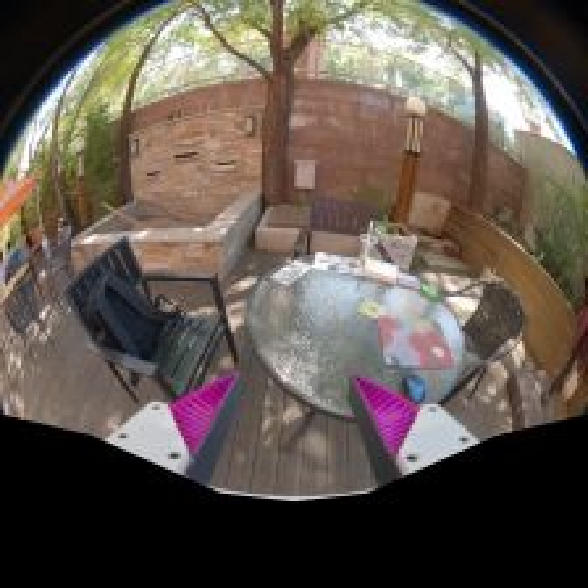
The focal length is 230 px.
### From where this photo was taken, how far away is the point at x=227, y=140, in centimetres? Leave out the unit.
277.0

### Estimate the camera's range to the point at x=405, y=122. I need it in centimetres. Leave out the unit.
254.6

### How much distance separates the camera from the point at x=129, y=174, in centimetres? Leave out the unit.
295.7

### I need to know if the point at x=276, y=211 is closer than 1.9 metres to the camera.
Nope

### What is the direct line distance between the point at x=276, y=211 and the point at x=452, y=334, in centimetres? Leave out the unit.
286.7

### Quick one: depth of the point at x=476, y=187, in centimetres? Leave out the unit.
255.6

